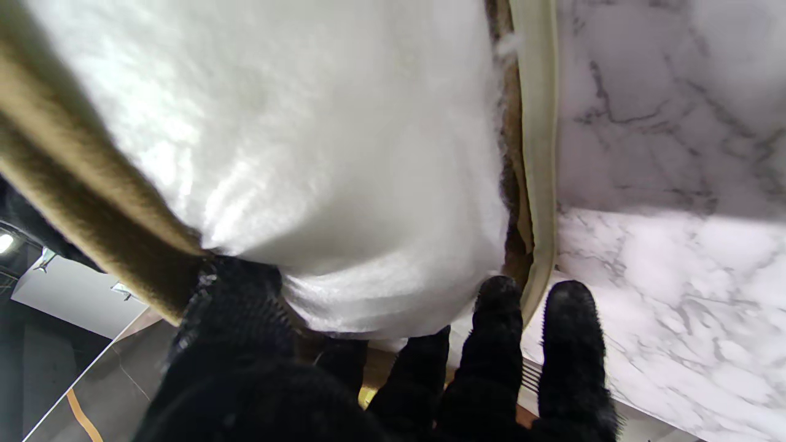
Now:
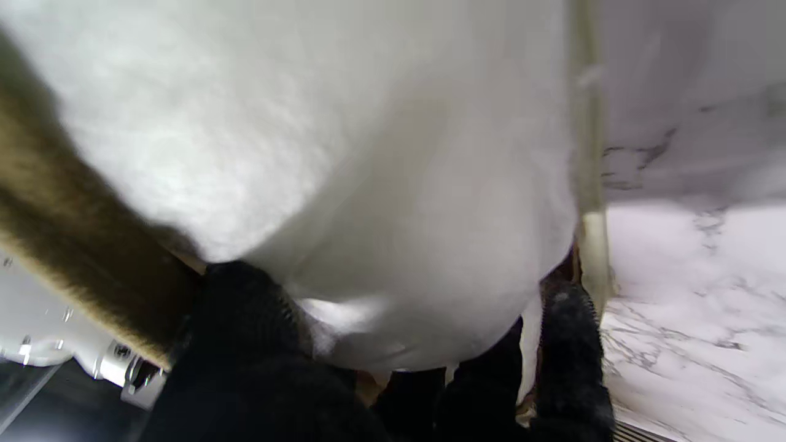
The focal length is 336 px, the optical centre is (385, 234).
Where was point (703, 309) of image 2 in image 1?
hidden
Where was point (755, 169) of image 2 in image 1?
[565, 91]
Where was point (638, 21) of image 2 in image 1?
out of view
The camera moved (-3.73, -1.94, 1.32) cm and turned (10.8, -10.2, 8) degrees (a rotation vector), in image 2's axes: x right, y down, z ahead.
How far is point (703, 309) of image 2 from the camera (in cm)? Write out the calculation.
In image 1: hidden, so can't triangulate
Depth ≈ 17.3 cm
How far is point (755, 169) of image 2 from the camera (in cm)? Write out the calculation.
In image 1: (565, 91)
Lens distortion: too large to triangulate
Depth ≈ 10.5 cm
